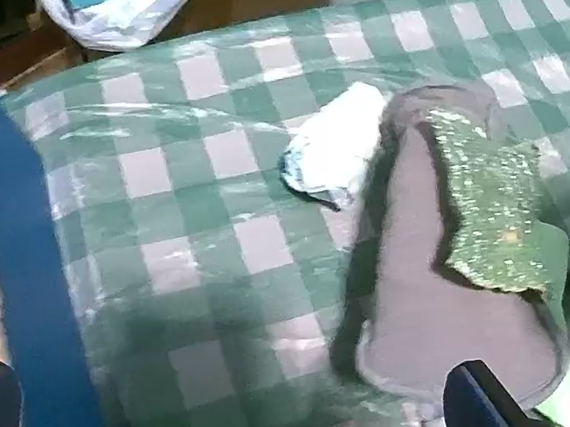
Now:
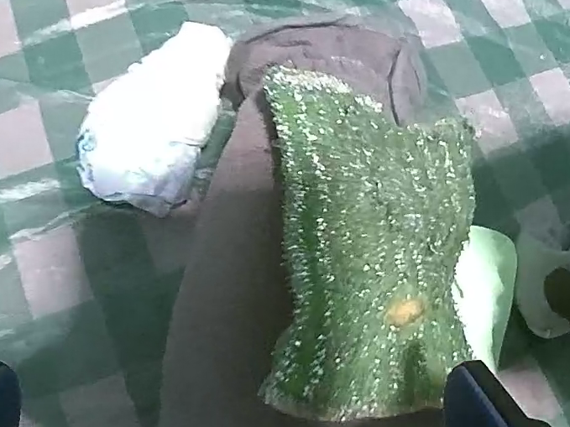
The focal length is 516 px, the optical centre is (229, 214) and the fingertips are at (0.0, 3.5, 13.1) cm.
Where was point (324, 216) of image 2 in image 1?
[469, 181]
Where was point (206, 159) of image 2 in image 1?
[371, 172]
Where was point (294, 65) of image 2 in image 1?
[439, 107]
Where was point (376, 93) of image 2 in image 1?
[482, 127]
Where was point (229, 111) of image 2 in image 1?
[385, 142]
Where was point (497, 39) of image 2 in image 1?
[549, 102]
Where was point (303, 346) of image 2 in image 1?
[469, 238]
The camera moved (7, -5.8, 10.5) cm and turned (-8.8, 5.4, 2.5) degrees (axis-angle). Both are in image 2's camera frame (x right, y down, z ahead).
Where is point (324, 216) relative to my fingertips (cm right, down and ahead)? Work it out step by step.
In image 1: (469, 181)
Lens distortion: large, but it mostly cancels out here
Without the rotation = (469, 181) rotated by (8.8, -5.4, -2.5) degrees = (413, 93)
Shift in y = 93 - 216 = -123 px
Pixels from centre = 93 - 214 = -121 px
Depth = (focal length * move down - pixels from centre * move ahead) / shift = (516 * (-5.8) - (-121) * 10.5) / (-123) = (-2992.8 - (-1270.5)) / (-123) = -1722.3 / (-123) = 14.0 cm
Right of the camera = (x - centre x) * depth / focal length = (324 - 229) * 14.0 / 516 = 2.6 cm
Down from the camera = (y - centre y) * depth / focal length = (216 - 214) * 14.0 / 516 = 0.1 cm
Offset = (right, down, depth) - fingertips = (2.6, 0.1, 14.0) - (0.0, 3.5, 13.1) = (2.6, -3.4, 0.9) cm
Between the fingers? no
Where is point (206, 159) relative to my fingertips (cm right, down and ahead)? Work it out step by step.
In image 1: (371, 172)
Lens distortion: small
Without the rotation = (371, 172) rotated by (8.8, -5.4, -2.5) degrees = (319, 87)
Shift in x = 319 - 206 = 113 px
Pixels from centre = 319 - 229 = 90 px
Depth = (focal length * move right - pixels from centre * move ahead) / shift = (516 * 7 - 90 * 10.5) / 113 = (3612 - 945) / 113 = 2667 / 113 = 23.6 cm
Right of the camera = (x - centre x) * depth / focal length = (206 - 229) * 23.6 / 516 = -1.1 cm
Down from the camera = (y - centre y) * depth / focal length = (159 - 214) * 23.6 / 516 = -2.5 cm
Offset = (right, down, depth) - fingertips = (-1.1, -2.5, 23.6) - (0.0, 3.5, 13.1) = (-1.1, -6.0, 10.5) cm
Between the fingers? no
